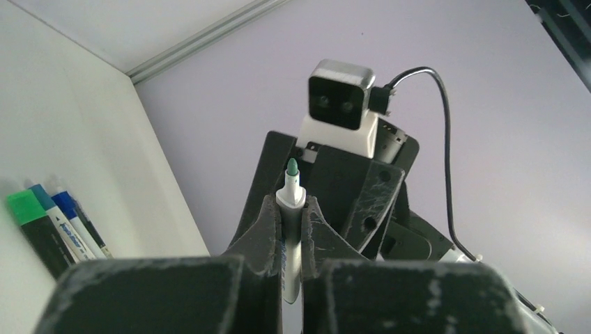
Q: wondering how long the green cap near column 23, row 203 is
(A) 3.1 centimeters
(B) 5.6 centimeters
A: (A) 3.1 centimeters
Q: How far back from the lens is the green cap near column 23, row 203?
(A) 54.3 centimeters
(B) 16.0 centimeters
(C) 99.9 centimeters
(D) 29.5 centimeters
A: (D) 29.5 centimeters
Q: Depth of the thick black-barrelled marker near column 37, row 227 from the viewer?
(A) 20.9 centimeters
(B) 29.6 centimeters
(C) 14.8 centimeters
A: (B) 29.6 centimeters
